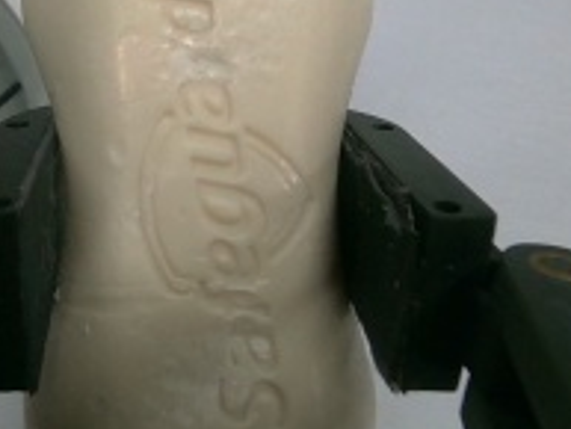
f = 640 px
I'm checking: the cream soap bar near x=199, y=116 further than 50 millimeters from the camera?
yes

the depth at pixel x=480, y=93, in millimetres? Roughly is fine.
roughly 223 millimeters

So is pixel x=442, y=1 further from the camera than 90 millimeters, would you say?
yes

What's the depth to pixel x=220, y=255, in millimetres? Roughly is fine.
roughly 77 millimeters

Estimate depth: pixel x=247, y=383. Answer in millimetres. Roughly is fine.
roughly 77 millimeters

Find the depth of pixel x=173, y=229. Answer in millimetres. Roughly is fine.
roughly 75 millimeters

